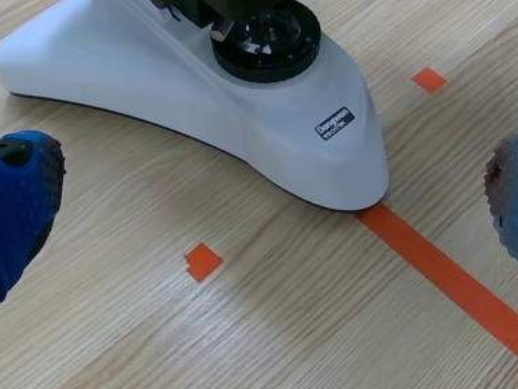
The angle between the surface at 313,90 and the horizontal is 30 degrees.
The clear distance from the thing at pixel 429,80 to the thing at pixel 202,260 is 8 inches.
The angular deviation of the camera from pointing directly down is 31 degrees.
